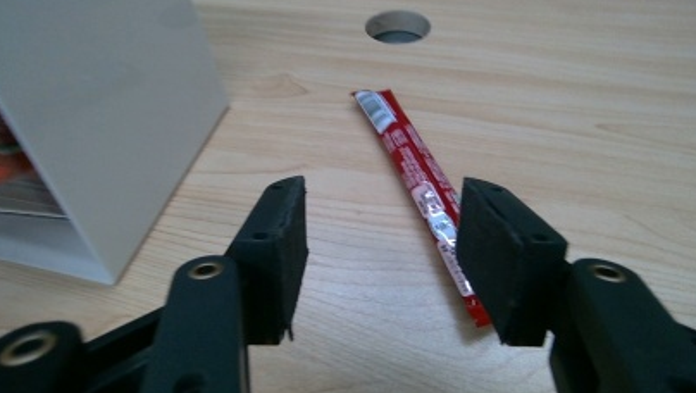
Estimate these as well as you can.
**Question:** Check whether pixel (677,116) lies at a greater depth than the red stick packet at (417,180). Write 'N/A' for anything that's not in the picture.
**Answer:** Yes

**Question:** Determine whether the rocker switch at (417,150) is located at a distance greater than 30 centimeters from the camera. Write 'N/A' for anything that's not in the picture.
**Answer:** N/A

